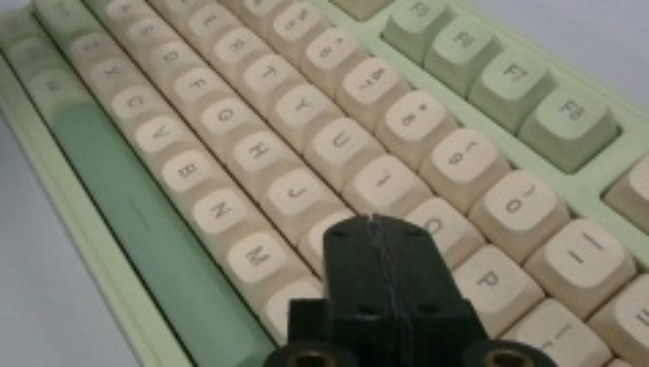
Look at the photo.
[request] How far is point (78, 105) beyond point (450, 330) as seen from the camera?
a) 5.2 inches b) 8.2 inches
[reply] a
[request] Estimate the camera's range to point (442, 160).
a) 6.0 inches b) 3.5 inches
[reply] a
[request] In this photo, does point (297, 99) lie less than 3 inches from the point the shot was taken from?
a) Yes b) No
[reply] b
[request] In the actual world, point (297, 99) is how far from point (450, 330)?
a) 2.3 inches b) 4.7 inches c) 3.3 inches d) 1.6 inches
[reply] b
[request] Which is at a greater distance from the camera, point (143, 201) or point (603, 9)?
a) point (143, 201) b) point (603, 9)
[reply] b
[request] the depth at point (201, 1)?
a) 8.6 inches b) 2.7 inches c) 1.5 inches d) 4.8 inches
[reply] a
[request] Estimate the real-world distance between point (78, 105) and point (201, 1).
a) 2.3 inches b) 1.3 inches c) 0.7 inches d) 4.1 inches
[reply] a
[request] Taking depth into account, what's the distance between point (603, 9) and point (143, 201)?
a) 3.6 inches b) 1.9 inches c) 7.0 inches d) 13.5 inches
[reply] c
